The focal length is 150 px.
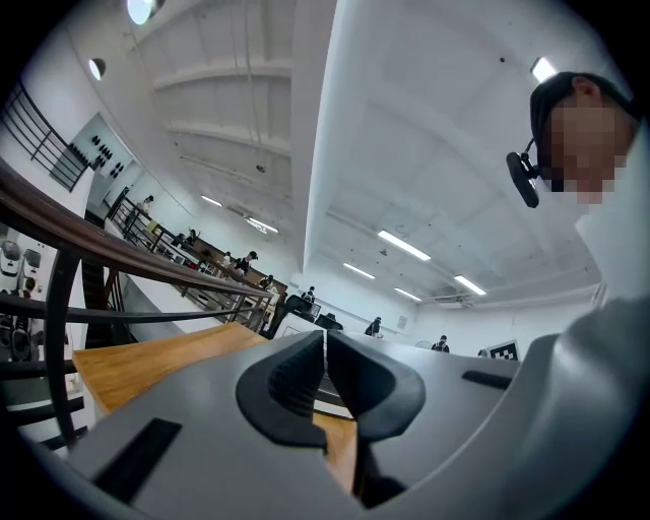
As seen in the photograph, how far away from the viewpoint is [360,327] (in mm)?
5332

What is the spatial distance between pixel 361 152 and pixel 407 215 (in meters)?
1.602

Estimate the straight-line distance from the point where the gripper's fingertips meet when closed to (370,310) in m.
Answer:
6.003

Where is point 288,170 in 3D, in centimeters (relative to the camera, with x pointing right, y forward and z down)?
(-70.3, 304.3, -186.9)

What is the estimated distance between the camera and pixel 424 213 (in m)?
2.677

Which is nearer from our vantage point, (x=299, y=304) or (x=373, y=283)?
(x=299, y=304)

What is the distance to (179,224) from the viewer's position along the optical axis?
4242mm

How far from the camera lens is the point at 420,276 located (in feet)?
15.428

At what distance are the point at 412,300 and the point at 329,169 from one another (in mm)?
6259

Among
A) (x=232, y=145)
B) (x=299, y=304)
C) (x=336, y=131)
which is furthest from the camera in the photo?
(x=232, y=145)

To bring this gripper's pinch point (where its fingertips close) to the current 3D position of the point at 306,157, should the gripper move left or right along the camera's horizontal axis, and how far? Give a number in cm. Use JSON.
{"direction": "left", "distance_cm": 13.3}

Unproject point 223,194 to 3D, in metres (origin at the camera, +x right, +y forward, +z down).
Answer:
(-3.640, 4.968, -2.313)

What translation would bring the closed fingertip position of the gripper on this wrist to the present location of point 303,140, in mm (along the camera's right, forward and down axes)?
(-145, 886, -926)

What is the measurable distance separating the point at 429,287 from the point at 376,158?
5.123m

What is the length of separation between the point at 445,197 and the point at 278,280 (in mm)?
5180

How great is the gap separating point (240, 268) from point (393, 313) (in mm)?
5581

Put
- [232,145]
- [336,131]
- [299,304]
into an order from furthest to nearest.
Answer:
[232,145] → [299,304] → [336,131]

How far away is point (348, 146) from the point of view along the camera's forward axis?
7.125 feet

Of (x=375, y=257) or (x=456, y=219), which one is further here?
(x=375, y=257)

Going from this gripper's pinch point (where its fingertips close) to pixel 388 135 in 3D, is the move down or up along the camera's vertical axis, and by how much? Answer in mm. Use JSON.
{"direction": "up", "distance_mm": 1804}

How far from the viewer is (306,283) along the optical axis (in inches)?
214.61

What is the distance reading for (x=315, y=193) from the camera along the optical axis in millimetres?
1803

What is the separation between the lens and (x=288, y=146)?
257.5 cm

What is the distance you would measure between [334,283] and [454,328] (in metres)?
4.533

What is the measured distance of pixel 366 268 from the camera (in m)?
5.552

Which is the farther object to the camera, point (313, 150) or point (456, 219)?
point (456, 219)

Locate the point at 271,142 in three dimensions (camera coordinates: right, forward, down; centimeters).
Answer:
(-97.8, 254.9, -224.0)
